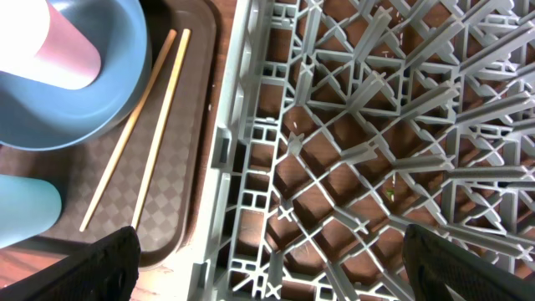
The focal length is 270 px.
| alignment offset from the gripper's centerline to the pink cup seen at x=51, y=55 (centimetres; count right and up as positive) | -18.7, 4.8 |
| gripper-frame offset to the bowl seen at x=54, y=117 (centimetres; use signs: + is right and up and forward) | -23.9, -2.2, 21.7 |
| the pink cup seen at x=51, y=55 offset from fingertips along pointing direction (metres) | 0.174 |
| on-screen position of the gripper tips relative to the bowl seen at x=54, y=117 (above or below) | below |
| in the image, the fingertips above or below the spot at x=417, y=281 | above |
